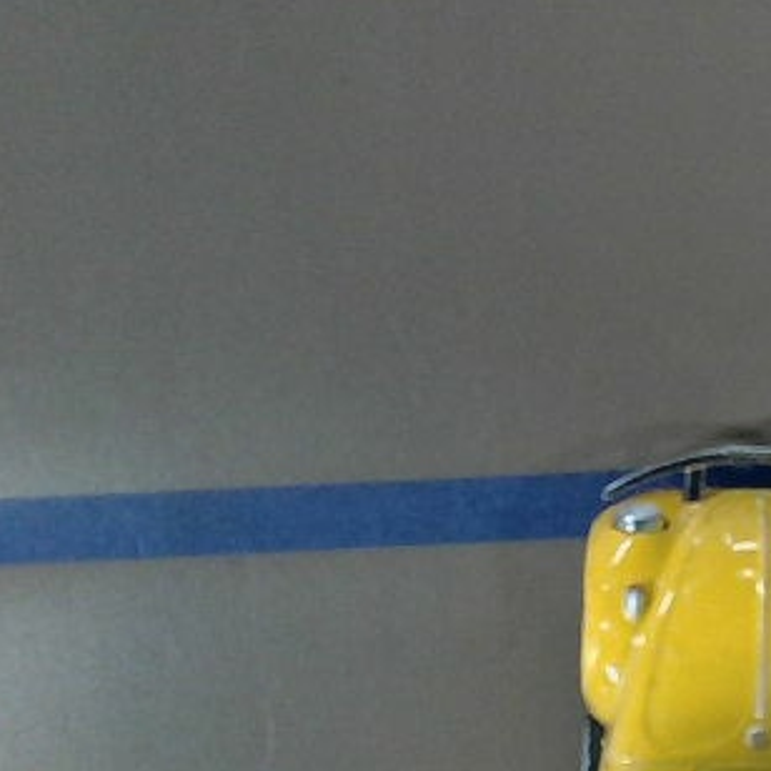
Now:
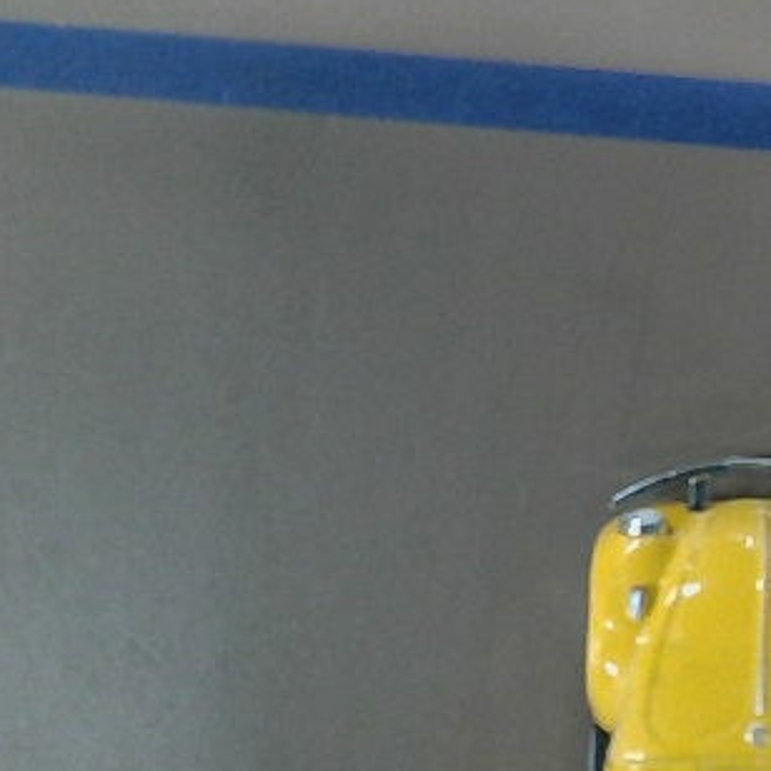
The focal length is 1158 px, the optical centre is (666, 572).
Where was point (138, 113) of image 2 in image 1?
[68, 569]
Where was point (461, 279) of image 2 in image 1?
[405, 687]
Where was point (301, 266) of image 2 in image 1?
[249, 694]
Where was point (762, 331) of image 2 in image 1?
hidden
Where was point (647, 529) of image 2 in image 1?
moved
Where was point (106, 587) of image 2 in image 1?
out of view
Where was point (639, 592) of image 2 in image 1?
moved
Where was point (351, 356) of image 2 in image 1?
out of view
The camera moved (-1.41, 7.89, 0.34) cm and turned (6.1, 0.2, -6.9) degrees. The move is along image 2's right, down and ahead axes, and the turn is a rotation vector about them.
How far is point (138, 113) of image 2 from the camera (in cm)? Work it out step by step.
Same point in image 1: (68, 569)
Lens distortion: small
With the camera's turn undone = (68, 569) rotated by (-6.1, -0.2, 6.9) degrees = (59, 620)
Parallax in y = 620 - 113 = 507 px
Pixels from centre = 620 - 572 = 48 px
Depth = (focal length * move down - pixels from centre * move ahead) / parallax = (1158 * 7.89 - 48 * 0.34) / 507 = (9136.62 - 16.32) / 507 = 9120.3 / 507 = 18.0 cm
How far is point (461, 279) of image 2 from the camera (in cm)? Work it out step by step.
Same point in image 1: (405, 687)
Lens distortion: small
With the camera's turn undone = (405, 687) rotated by (-6.1, -0.2, 6.9) degrees = (377, 780)
Parallax in y = 780 - 279 = 501 px
Pixels from centre = 780 - 572 = 208 px
Depth = (focal length * move down - pixels from centre * move ahead) / parallax = (1158 * 7.89 - 208 * 0.34) / 501 = (9136.62 - 70.72) / 501 = 9065.9 / 501 = 18.1 cm
